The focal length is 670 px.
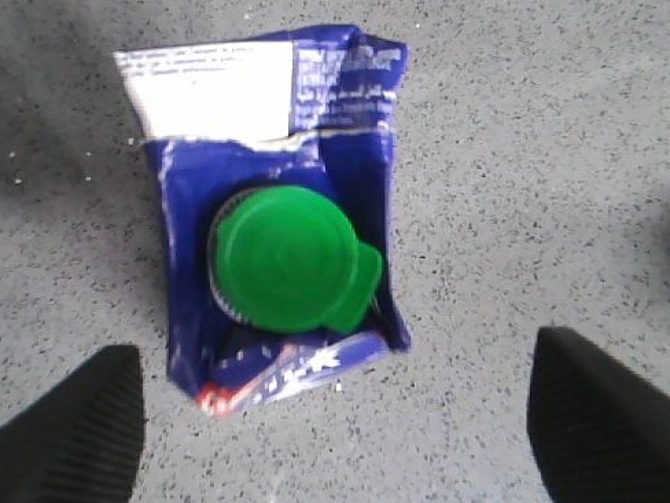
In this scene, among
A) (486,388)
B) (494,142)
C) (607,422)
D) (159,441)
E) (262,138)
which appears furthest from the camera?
(494,142)

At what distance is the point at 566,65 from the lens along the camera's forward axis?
0.392 metres

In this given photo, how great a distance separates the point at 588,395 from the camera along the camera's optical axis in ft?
0.300

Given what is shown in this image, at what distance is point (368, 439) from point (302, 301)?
0.205 m

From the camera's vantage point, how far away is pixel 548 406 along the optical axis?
0.105 m

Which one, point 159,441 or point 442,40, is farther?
point 442,40

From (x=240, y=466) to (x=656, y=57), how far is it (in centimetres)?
33.3

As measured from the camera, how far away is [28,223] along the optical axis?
33.9cm

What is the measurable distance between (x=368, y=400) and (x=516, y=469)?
3.25 inches

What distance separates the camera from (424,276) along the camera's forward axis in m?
0.359

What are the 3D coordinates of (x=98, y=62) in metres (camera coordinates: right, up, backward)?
(-0.126, 0.100, -0.358)

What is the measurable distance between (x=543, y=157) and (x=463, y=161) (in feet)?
0.156

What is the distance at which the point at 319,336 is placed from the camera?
167mm

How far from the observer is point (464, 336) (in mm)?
355

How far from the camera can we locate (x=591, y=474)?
3.58 inches

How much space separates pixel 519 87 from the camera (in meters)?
0.386

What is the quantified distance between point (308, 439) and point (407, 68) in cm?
20.8

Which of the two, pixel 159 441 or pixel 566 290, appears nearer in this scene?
pixel 159 441

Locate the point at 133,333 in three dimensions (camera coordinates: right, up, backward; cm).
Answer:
(-9.7, -3.9, -33.5)

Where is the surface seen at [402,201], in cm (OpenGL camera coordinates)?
(3.7, 2.7, -36.5)

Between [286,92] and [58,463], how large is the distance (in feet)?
0.317

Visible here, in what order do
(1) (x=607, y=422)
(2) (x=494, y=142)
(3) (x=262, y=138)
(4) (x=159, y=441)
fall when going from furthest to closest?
(2) (x=494, y=142), (4) (x=159, y=441), (3) (x=262, y=138), (1) (x=607, y=422)
